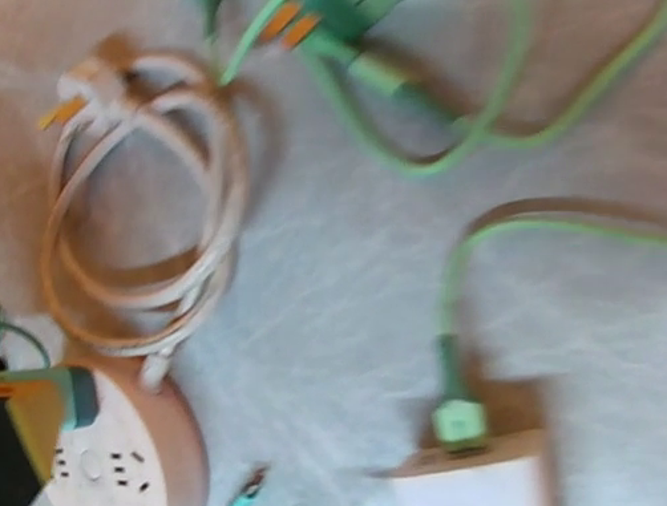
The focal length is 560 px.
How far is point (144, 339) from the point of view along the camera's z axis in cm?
23.8

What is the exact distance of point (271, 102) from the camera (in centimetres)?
21.4

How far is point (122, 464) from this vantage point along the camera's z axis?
8.68 inches

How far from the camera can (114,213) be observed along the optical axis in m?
0.254

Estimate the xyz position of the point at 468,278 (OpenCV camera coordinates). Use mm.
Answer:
(45, 8, 183)

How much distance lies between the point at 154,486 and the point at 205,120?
0.513 feet

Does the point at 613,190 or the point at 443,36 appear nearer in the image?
the point at 613,190

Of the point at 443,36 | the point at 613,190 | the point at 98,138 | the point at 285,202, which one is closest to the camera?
the point at 613,190

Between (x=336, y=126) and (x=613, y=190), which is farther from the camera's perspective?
(x=336, y=126)

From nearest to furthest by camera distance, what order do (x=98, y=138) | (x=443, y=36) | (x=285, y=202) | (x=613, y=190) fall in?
(x=613, y=190)
(x=443, y=36)
(x=285, y=202)
(x=98, y=138)

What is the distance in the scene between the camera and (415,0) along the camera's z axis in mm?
187

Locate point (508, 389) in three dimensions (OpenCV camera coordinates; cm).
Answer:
(5.9, 4.5, 17.7)

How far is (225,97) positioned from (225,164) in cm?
2.9

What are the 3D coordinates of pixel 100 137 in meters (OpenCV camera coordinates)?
(-0.115, -0.058, 0.258)

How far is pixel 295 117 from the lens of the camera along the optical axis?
20.9 centimetres

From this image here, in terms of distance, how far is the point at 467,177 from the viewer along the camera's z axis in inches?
7.17

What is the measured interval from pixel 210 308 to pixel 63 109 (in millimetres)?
128

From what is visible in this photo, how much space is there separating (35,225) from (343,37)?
20.5 cm

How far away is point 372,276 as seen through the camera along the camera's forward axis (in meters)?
0.198

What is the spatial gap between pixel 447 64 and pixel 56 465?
25.1cm

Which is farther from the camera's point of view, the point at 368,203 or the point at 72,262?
the point at 72,262

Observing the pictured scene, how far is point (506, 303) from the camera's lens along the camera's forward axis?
0.581ft

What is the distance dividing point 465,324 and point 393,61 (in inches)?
3.72
